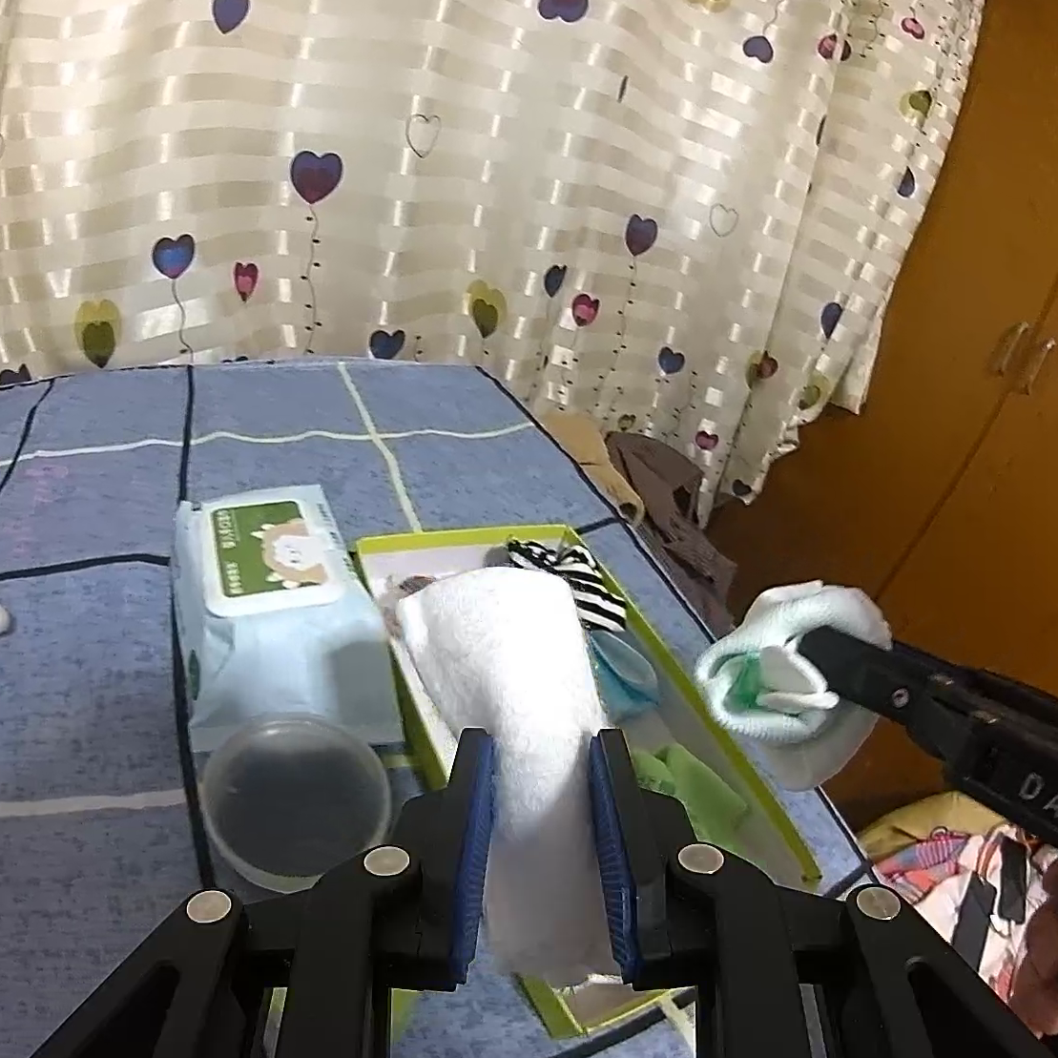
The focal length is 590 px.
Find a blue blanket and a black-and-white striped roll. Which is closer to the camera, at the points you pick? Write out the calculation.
Blue blanket: at (74, 830), depth ≈ 18.5 cm
Black-and-white striped roll: at (599, 610), depth ≈ 33.5 cm
Comparison: 18.5 < 33.5
Closer to the camera: blue blanket
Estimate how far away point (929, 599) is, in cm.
82.4
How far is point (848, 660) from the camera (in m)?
0.154
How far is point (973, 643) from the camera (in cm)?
76.0
